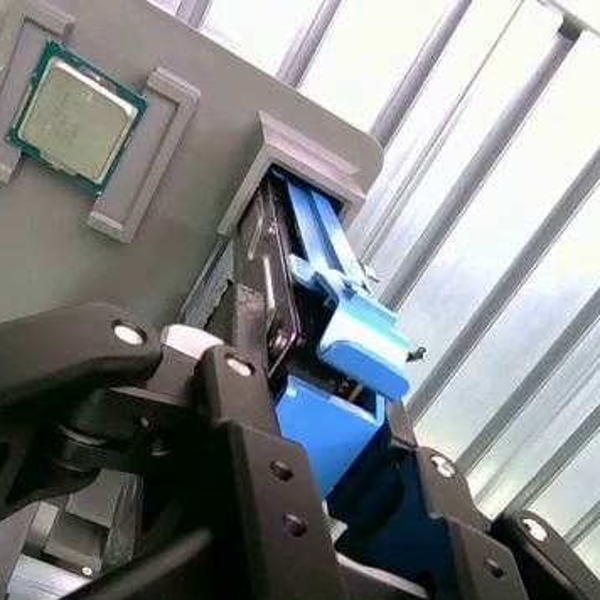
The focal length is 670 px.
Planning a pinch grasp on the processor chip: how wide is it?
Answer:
0.037m
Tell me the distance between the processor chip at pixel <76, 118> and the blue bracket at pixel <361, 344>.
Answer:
0.162m
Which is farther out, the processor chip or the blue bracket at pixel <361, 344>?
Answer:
the processor chip
